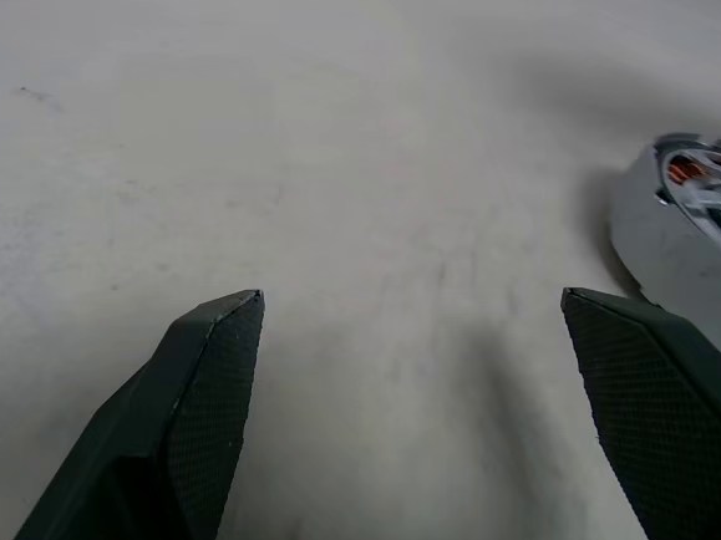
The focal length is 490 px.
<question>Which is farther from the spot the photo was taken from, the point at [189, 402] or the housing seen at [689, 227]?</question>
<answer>the housing seen at [689, 227]</answer>
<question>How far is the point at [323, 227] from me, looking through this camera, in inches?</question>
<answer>6.1 in</answer>
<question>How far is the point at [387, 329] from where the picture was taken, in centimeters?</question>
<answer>13.2 cm</answer>
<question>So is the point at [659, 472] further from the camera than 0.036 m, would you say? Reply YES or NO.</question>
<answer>YES</answer>
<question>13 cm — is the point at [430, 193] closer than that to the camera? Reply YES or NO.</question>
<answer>NO</answer>
